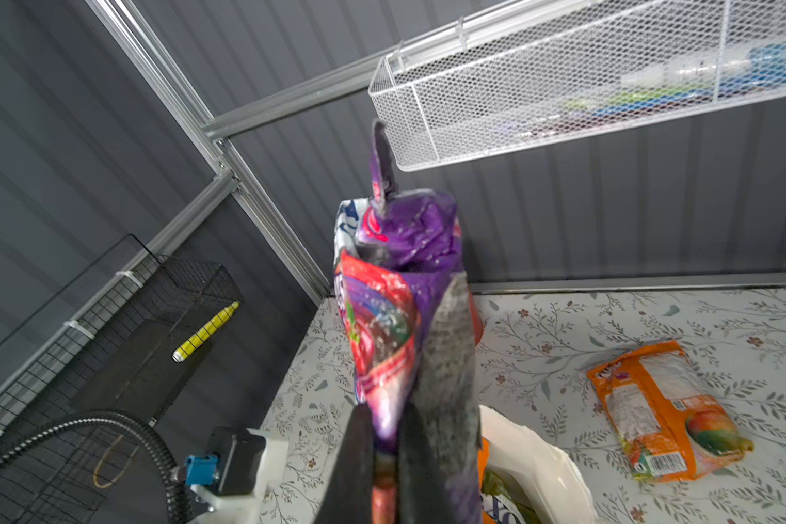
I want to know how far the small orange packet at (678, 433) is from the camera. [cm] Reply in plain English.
In camera coordinates, the small orange packet at (678, 433) has a depth of 40.2 centimeters.

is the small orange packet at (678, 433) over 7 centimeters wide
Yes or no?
yes

